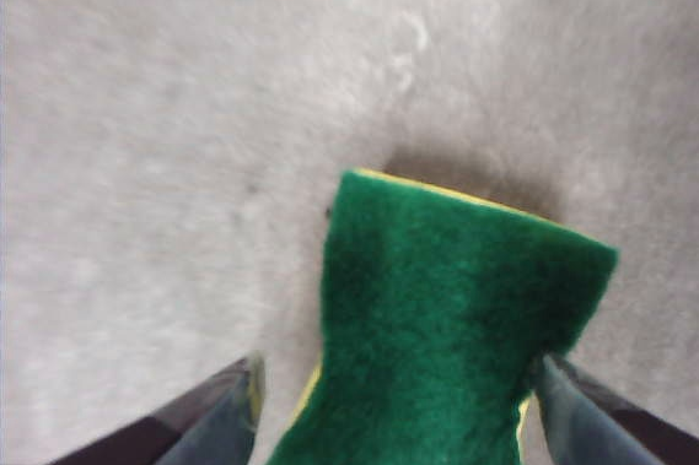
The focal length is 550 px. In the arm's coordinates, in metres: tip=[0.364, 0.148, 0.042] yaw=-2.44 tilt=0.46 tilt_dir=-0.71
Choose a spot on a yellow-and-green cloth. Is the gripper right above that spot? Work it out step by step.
Yellow-and-green cloth: at (441, 360)
Going straight down, the gripper lands at: (401, 366)
Offset right in the image ≈ 0.010 m
Offset up in the image ≈ 0.003 m
Image right, in the arm's axes = (cos(yaw), sin(yaw)) = (cos(-2.44), sin(-2.44)) = (-0.764, -0.645)
Image up, in the arm's axes = (-sin(yaw), cos(yaw)) = (0.645, -0.764)
Move = offset right × image right + offset up × image up = 0.010 × (-0.764, -0.645) + 0.003 × (0.645, -0.764) = (-0.006, -0.009) m
Target = tip + move = (0.364, 0.148) + (-0.006, -0.009) = (0.358, 0.139) m
Distance to move = √((-0.006)² + (-0.009)²) = 0.011 m
Lined up (within 0.02 m)? 0.011 < 0.02, so yes
